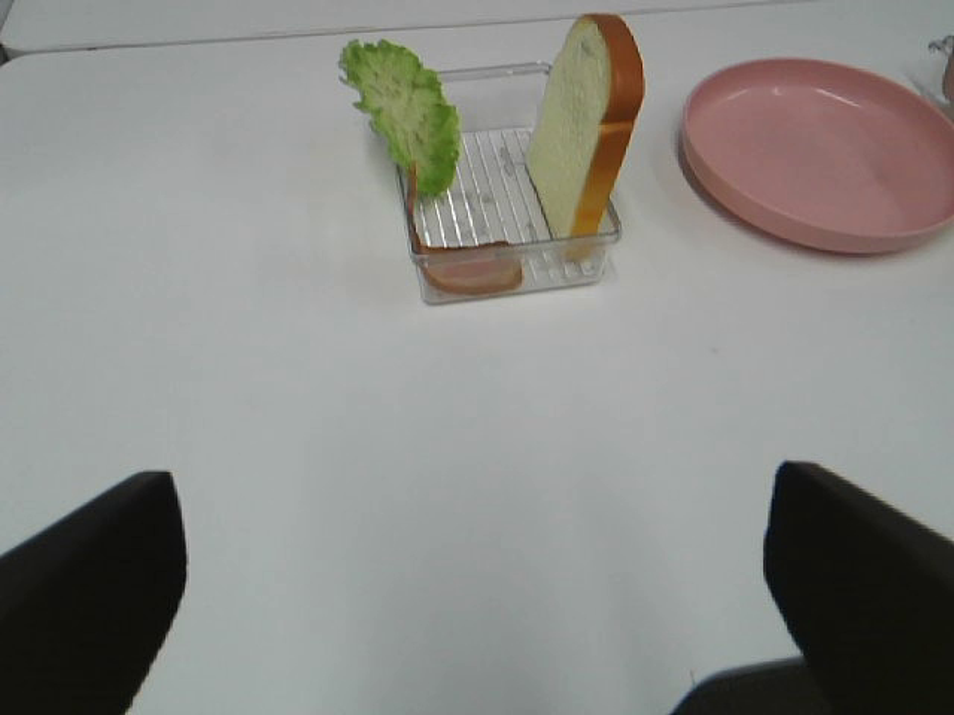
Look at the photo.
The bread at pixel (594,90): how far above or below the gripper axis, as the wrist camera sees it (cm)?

You need 4.7 centimetres up.

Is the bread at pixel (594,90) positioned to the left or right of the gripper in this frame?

right

